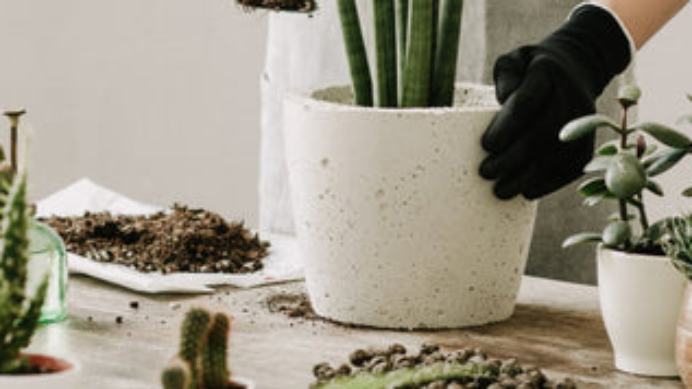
### Before I pick it up, is the white ceramic pot @ [402, 213] wider than 0.6m? Return a boolean.
false

### How far from the camera would you say the black rubber glove @ [551, 103] is (m)?
2.62

### will need to grip the black rubber glove @ [551, 103], how wide is it
(in m)
0.12

### Could you estimate how far the white ceramic pot @ [402, 213] is from the camera (m)?
2.61

